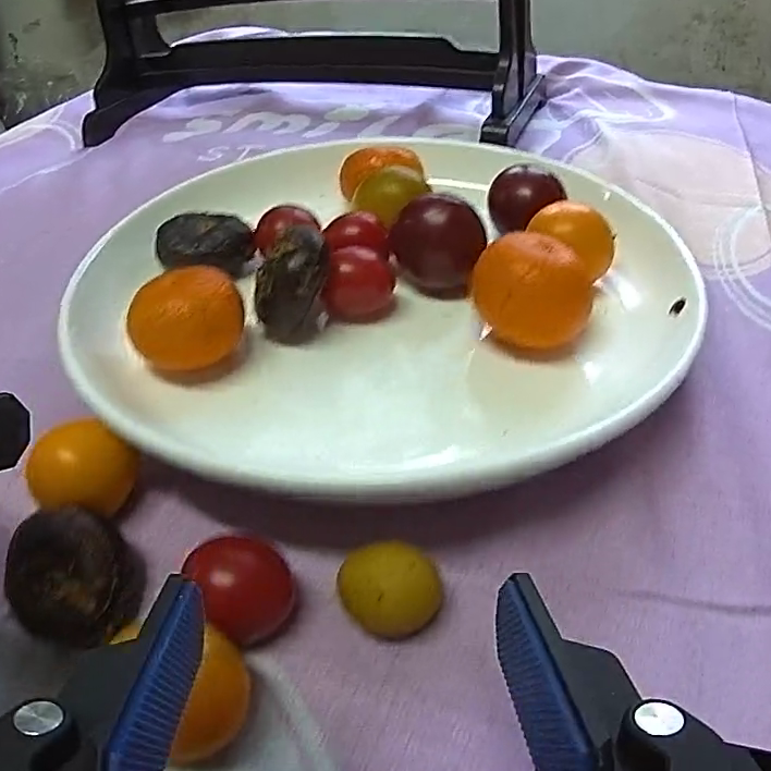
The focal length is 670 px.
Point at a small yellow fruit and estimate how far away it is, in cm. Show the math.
Pixel: (389, 587)
Edges: (342, 606), (440, 574)
Apparent size = sqrt((440 - 342)^2 + (606 - 574)^2) = 103 px
Real size ≈ 2.7 cm
Distance = focal length * real size / apparent size = 670 * 2.7 / 103 = 17.6 cm
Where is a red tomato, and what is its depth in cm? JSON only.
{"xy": [243, 587], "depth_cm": 16.6}
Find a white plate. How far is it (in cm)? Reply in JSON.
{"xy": [402, 429], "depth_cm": 22.4}
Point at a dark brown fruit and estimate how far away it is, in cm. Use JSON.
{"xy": [72, 577], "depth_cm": 17.2}
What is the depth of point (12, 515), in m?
0.217
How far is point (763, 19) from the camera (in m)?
0.728
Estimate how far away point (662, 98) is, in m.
0.440
